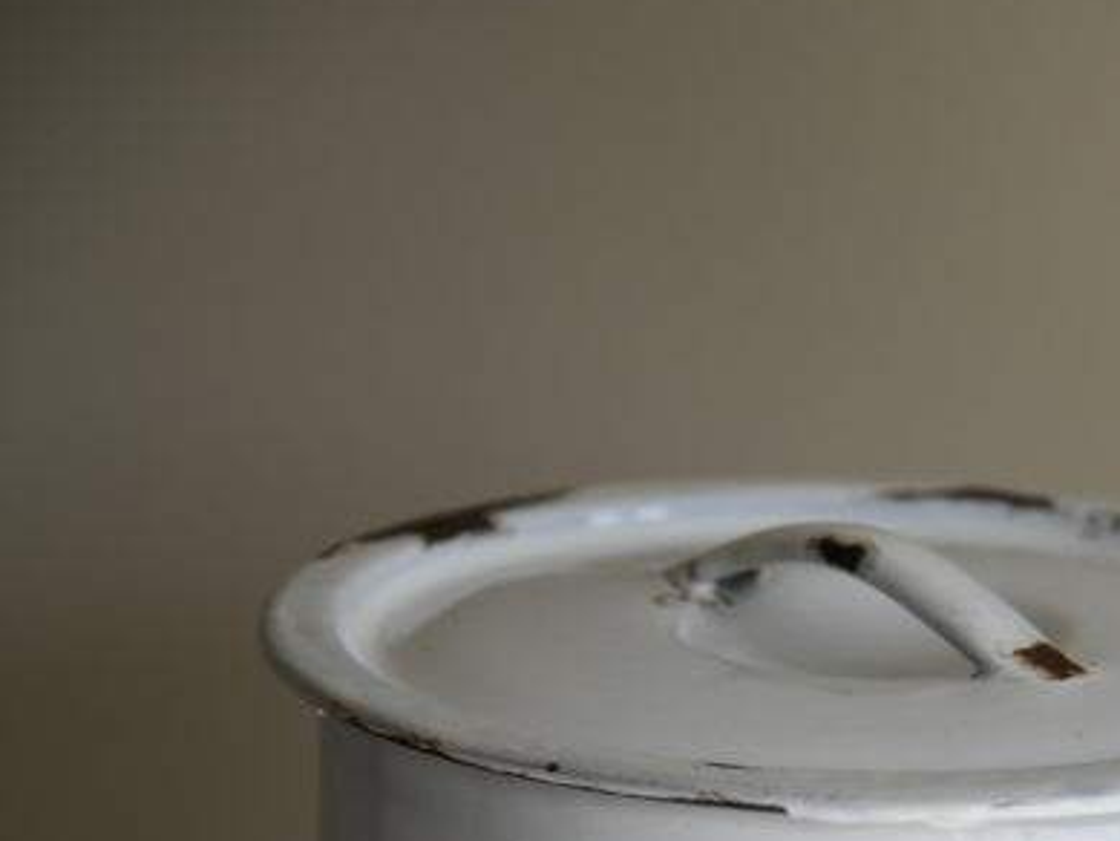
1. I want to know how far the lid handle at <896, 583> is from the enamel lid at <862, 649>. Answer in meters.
That's roughly 0.032 m.
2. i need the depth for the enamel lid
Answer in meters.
Looks like 1.035 m.
